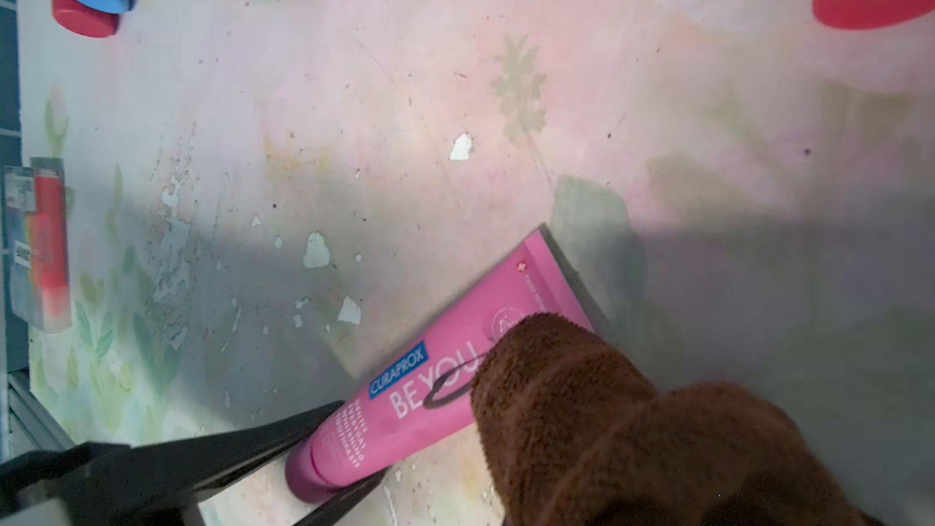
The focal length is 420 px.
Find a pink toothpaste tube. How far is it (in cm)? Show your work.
Location: (411, 406)
Opposite edges: (406, 350), (470, 423)
Apparent span = √((470 − 406)² + (423 − 350)²) = 97 px
Actual span ≈ 3.7 cm
Depth = focal length × actual span / apparent span = 420 × 3.7 / 97 = 16.0 cm
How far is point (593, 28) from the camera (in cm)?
14.0
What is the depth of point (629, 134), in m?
0.136
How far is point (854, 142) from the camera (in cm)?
10.7
